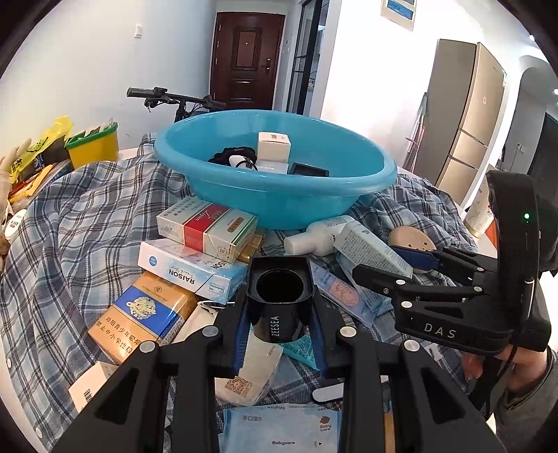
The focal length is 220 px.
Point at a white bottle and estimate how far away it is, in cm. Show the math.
Location: (318, 239)
Opposite edges: (316, 221), (324, 255)
Span in pixels = √((324 - 316)² + (255 - 221)²) = 35 px
True span ≈ 3.7 cm
Depth = focal length · true span / span in pixels = 220 · 3.7 / 35 = 23.3 cm
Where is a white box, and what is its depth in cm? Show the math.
Location: (274, 147)
Opposite edges: (257, 146), (290, 148)
Span in pixels = √((290 - 257)² + (148 - 146)²) = 33 px
True span ≈ 5.8 cm
Depth = focal length · true span / span in pixels = 220 · 5.8 / 33 = 38.7 cm
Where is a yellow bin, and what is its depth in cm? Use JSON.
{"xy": [107, 144], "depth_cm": 33.7}
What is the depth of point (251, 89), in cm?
329.8
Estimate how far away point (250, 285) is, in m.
0.10
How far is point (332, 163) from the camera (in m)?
0.38
